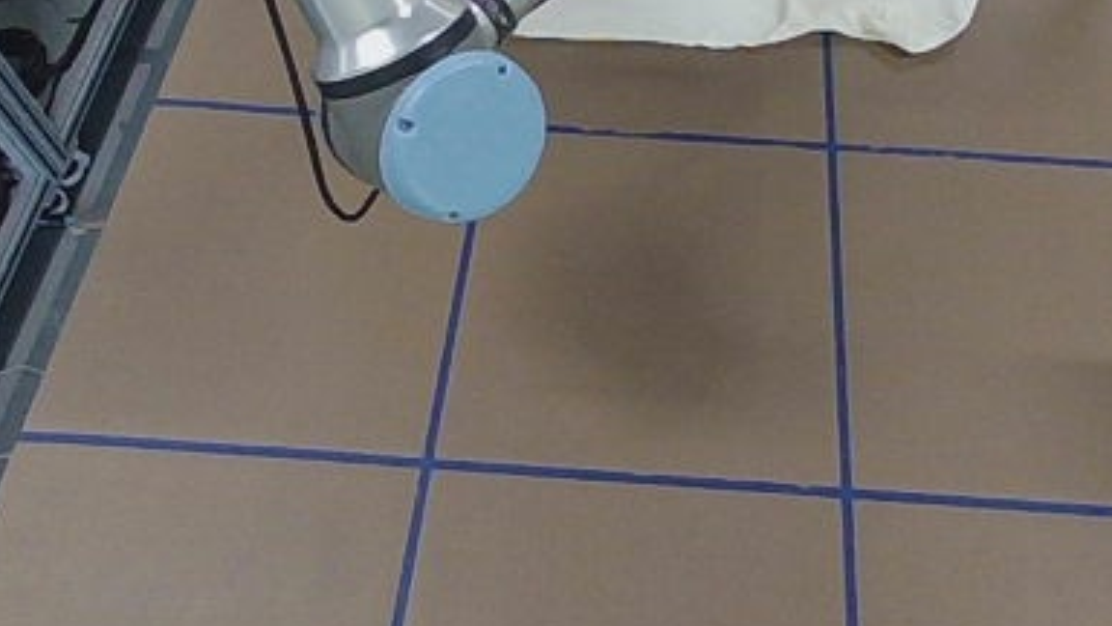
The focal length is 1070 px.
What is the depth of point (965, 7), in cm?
134.9
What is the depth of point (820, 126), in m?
1.255
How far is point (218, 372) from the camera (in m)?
1.072
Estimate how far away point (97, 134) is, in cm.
226.3
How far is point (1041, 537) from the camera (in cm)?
98.0
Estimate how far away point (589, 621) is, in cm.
93.7
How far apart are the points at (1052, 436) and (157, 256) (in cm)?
93.7
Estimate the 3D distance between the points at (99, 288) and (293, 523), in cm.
34.6
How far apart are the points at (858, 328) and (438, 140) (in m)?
0.580
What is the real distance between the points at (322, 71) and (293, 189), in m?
0.523
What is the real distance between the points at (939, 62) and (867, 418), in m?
0.481
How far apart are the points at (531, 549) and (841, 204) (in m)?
0.494
